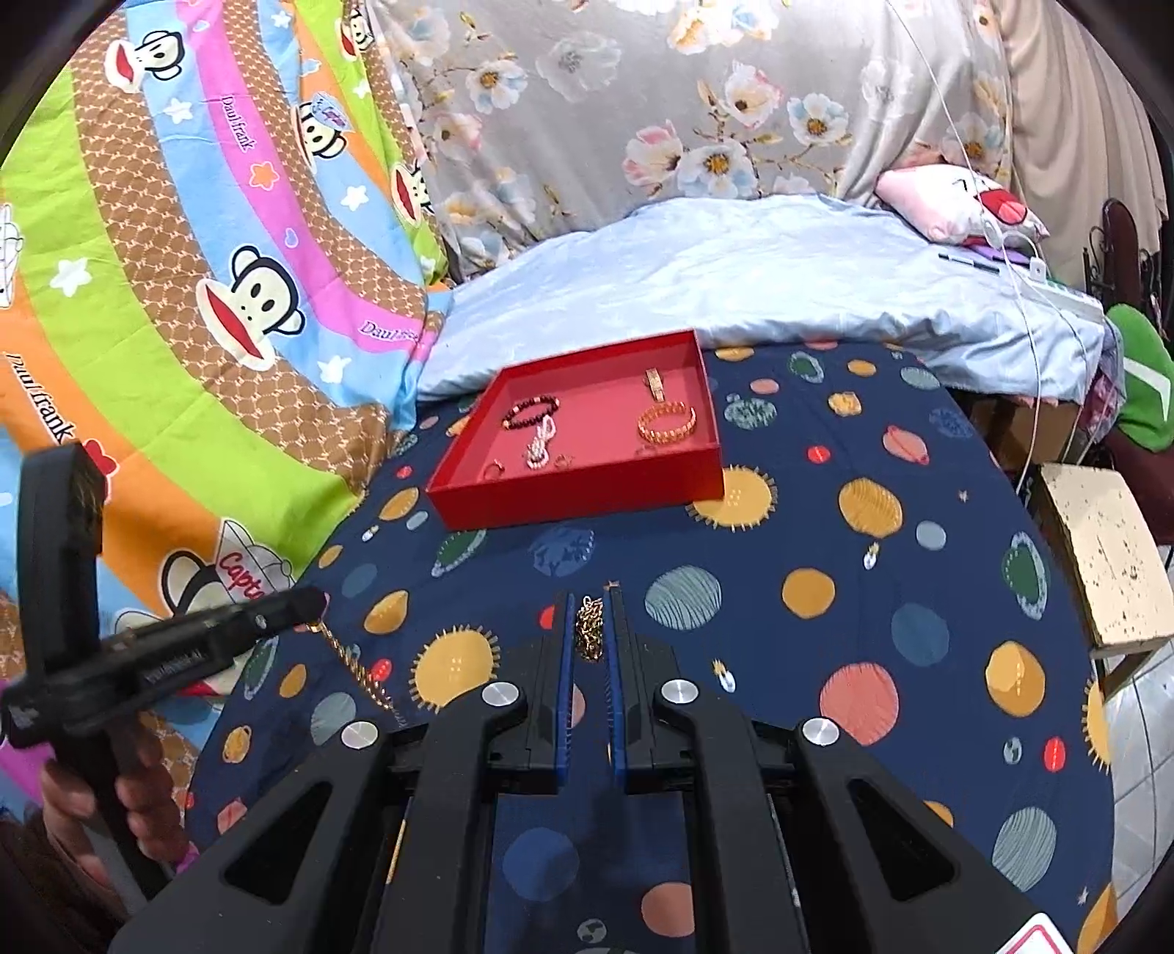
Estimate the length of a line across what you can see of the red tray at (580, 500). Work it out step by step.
Actual size ≈ 26.0 cm
Opposite edges: (443, 456), (713, 412)
Size in the image = √((713 − 443)² + (456 − 412)²) = 274 px
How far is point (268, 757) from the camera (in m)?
0.245
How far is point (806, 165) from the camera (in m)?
0.888
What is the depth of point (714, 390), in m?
0.462
